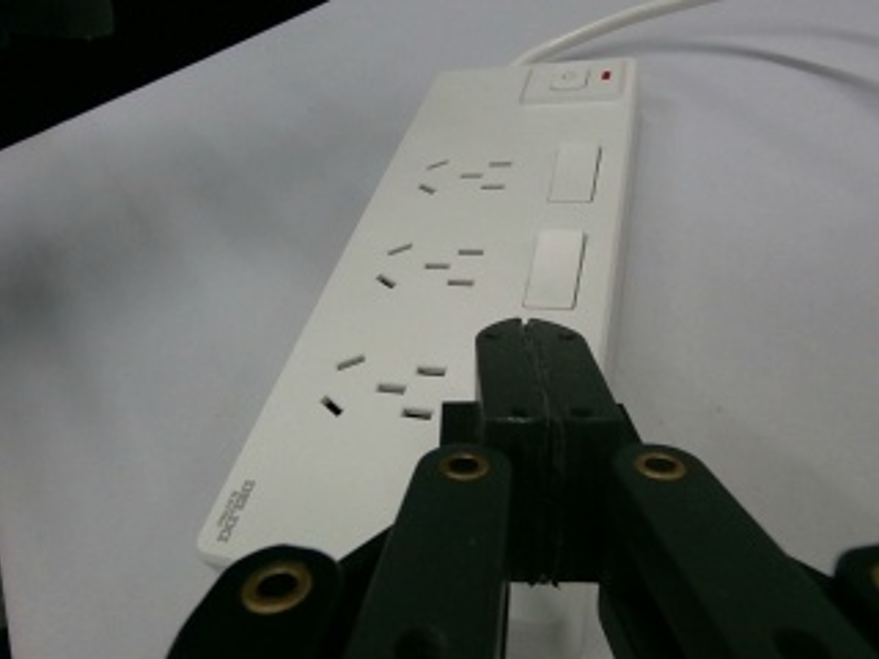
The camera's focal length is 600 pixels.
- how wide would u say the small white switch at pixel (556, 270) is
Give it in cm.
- About 1.4 cm.
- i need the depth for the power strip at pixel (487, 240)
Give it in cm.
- Around 18.1 cm.
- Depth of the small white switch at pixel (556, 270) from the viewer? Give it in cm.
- Depth: 16.5 cm.
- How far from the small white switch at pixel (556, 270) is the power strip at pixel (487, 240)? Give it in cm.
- Somewhere around 2.7 cm.
